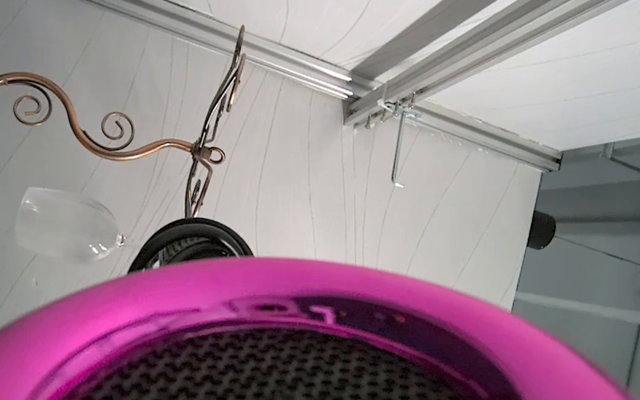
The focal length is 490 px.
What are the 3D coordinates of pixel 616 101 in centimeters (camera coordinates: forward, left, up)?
(69.3, -37.5, 11.3)

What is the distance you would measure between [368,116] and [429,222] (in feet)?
0.703

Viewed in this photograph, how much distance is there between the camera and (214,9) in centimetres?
69.7

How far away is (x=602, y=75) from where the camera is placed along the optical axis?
2.092 ft

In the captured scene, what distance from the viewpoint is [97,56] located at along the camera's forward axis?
692mm

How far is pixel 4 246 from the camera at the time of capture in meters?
0.628

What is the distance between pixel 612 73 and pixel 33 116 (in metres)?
0.732

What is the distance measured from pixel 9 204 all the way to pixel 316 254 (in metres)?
0.454

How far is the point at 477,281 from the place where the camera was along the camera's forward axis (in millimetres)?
882

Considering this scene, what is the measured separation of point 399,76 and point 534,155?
35.8 cm

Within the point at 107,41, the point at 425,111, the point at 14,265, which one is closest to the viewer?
the point at 14,265

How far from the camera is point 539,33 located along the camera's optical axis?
0.465m

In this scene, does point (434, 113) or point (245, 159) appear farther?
point (434, 113)

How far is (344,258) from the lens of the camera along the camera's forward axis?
0.804 meters

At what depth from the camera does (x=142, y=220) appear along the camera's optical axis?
0.696 meters

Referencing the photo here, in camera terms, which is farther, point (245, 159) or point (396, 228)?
point (396, 228)

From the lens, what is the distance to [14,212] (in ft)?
2.091

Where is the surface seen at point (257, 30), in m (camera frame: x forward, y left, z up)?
(0.732, 0.095, 0.226)

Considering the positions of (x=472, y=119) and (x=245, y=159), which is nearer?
(x=245, y=159)

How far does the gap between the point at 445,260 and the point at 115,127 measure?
22.47 inches

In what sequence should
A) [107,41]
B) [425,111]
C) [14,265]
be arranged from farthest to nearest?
1. [425,111]
2. [107,41]
3. [14,265]

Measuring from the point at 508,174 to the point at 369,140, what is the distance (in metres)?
0.266

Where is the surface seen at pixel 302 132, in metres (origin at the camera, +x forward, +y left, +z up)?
(0.795, 0.032, 0.098)
